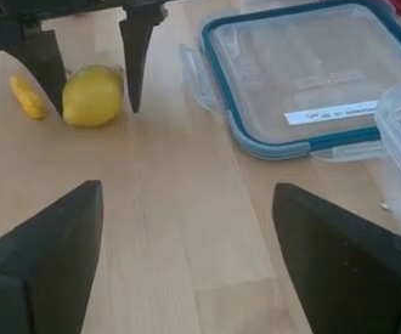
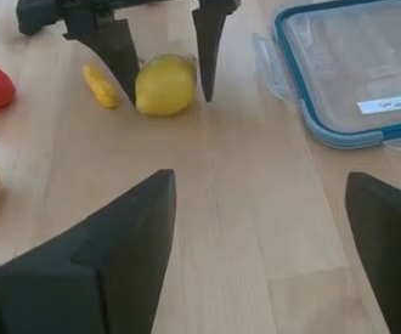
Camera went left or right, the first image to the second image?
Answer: left
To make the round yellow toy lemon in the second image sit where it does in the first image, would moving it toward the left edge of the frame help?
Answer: yes
